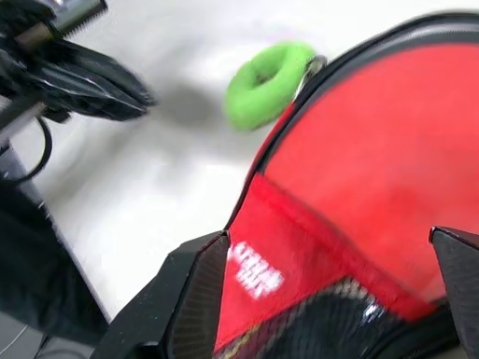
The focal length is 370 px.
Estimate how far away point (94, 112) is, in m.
0.21
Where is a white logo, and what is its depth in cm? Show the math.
Pixel: (257, 277)
Edge pixels: (240, 282), (262, 259)
Apparent size = √((262 - 240)² + (282 - 259)²) = 32 px
Actual size ≈ 1.5 cm
Distance = focal length × actual size / apparent size = 370 × 1.5 / 32 = 17.3 cm
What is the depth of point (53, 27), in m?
0.21
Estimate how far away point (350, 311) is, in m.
0.14
